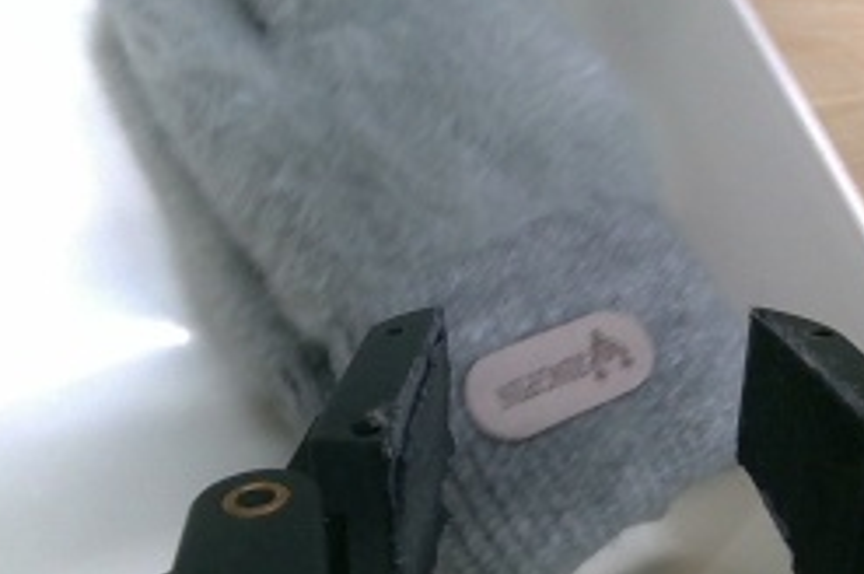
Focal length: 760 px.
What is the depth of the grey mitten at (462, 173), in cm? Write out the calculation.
Physical size ≈ 8.7 cm
Edges: (277, 310), (603, 69)
Size in the image = √((603 − 277)² + (310 − 69)²) = 405 px
Depth = focal length × physical size ÷ size in the image = 760 × 8.7 ÷ 405 = 16.3 cm
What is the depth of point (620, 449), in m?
0.14
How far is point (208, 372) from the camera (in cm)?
17.7
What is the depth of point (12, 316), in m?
0.16
